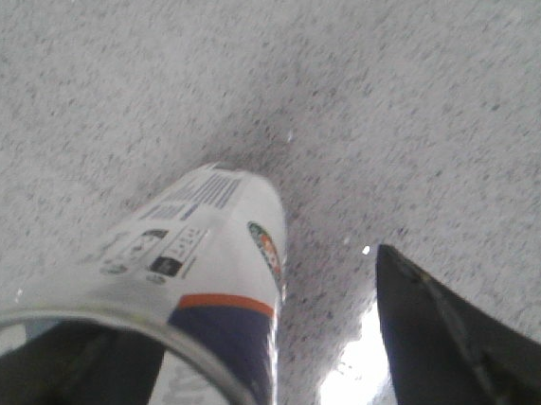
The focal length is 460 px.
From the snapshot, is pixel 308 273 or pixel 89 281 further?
pixel 308 273

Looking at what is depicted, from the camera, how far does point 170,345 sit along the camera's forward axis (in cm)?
8.7

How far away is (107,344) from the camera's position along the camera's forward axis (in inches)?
3.12

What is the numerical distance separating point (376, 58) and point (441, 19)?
0.052 m

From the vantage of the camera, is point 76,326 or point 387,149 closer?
point 76,326

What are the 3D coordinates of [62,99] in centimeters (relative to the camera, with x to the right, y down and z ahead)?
(-14.8, -7.3, 32.9)

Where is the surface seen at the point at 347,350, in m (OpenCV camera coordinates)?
(0.046, 0.090, 0.287)

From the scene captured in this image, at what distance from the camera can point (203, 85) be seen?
1.054 feet

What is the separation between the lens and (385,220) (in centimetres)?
29.8

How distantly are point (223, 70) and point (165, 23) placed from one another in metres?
0.057

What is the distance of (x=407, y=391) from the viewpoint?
105mm

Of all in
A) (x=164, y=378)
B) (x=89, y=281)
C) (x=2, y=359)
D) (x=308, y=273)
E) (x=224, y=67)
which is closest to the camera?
(x=2, y=359)

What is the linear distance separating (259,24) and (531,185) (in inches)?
8.24

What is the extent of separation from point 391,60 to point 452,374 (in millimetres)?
267

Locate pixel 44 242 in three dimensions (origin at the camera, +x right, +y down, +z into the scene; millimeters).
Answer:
(-151, 27, 312)

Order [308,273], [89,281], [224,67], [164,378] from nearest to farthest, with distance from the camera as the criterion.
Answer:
1. [89,281]
2. [164,378]
3. [308,273]
4. [224,67]

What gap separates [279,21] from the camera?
12.77 inches

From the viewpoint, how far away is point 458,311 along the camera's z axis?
89 mm

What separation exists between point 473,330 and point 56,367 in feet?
0.221

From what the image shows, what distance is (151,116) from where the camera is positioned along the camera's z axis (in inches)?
12.62

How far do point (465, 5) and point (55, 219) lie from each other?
31.4cm

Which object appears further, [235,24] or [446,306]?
[235,24]

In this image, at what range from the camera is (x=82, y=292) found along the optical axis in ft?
0.286
